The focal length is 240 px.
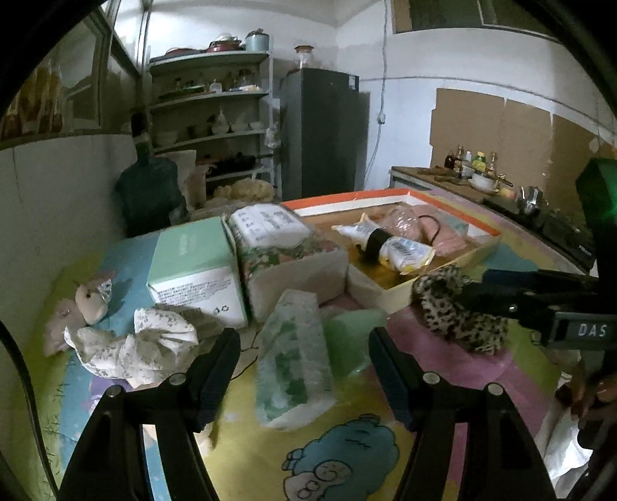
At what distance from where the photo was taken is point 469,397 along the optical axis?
63 mm

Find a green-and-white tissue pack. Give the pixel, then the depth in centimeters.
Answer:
(293, 366), 10.6 centimeters

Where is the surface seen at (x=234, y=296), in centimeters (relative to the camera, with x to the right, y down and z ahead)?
(-5.2, 2.0, 16.5)

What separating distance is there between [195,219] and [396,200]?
770mm

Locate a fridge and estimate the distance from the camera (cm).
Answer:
(324,127), 172.7 cm

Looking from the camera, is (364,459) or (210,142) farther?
(210,142)

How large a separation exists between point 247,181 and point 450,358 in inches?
49.96

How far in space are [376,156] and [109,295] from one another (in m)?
2.299

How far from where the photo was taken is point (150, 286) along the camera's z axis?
134mm

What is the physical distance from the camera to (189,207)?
3.914 ft

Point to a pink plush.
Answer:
[77, 312]

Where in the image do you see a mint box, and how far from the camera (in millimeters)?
(193, 266), 147 millimeters

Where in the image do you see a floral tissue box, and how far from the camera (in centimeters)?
(285,251), 17.7 centimeters

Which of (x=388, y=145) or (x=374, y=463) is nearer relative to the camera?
(x=374, y=463)

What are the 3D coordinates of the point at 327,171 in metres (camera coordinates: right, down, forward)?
(0.189, -0.876, 1.986)

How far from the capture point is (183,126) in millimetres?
1550

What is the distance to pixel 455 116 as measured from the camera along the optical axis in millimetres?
1130

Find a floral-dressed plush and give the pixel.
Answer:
[135, 347]

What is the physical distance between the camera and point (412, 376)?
0.075 metres

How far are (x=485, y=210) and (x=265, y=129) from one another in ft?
5.802

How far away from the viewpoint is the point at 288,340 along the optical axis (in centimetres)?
12.0

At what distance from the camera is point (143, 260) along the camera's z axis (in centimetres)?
27.8

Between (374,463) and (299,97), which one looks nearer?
(374,463)
